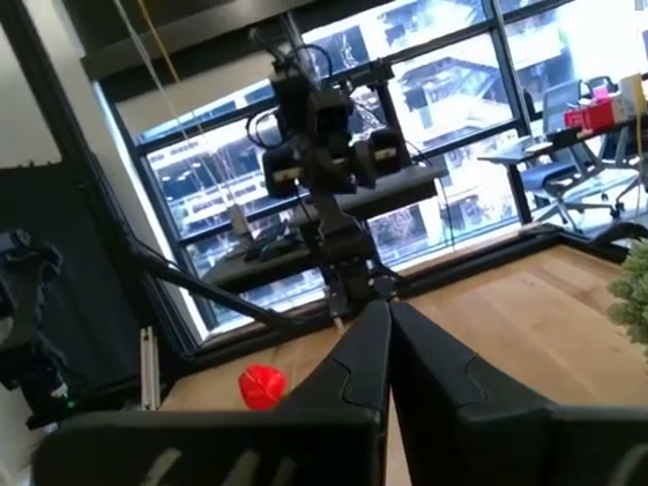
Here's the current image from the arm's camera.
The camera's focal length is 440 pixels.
Tell me how far into the scene the point at column 537, row 110 sits, measured from the camera. Tell me briefly.
Depth: 3.4 m.
farther from camera: the point at column 165, row 23 or the point at column 70, row 465? Answer in a sentence.
The point at column 165, row 23 is the farther one.
distance from the point at column 165, row 23 to the point at column 632, row 301? Tell me briefly.
3.7 m
